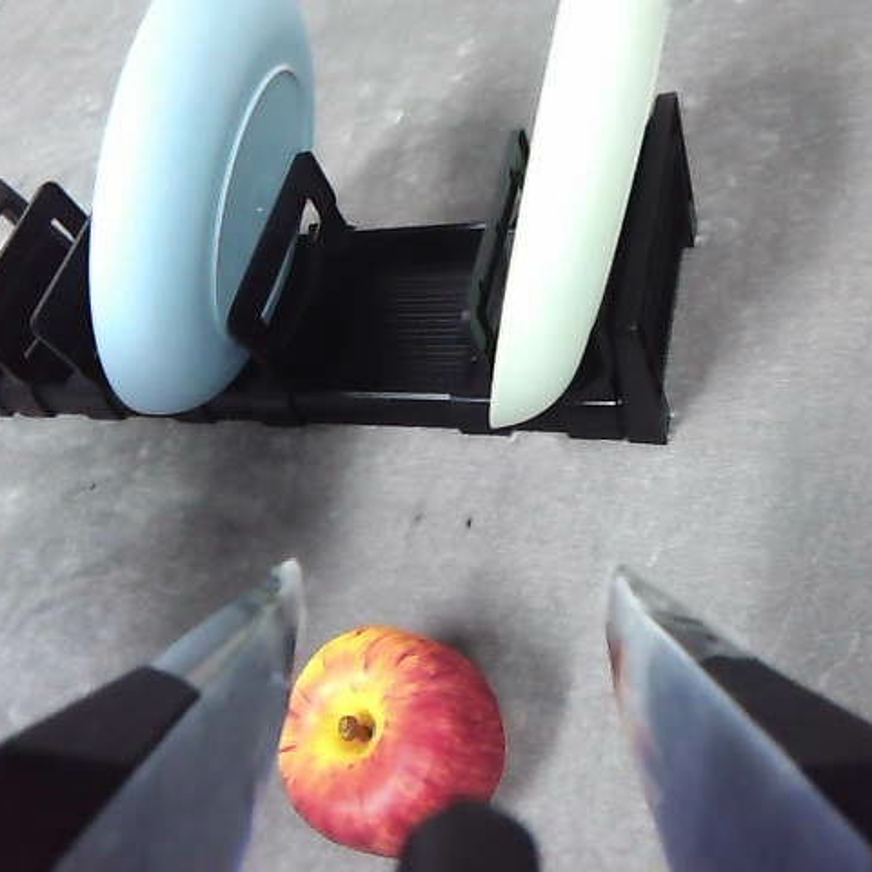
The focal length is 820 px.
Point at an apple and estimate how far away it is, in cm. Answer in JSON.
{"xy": [391, 738], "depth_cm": 24.8}
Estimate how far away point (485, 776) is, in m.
0.260
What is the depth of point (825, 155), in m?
0.385
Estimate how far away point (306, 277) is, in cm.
42.2
